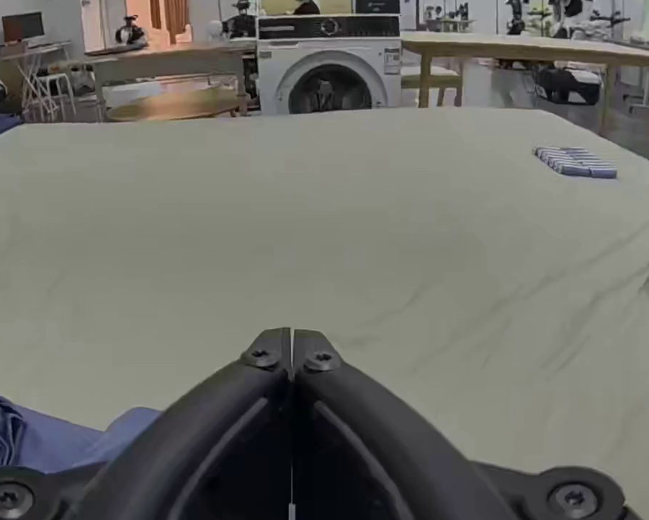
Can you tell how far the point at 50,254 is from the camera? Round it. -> 45 centimeters
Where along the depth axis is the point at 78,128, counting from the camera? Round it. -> 101 centimeters
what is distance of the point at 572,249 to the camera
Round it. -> 47 centimeters
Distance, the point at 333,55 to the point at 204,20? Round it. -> 519 centimeters
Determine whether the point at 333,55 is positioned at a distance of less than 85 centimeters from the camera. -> nope
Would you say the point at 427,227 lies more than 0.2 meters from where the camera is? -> yep
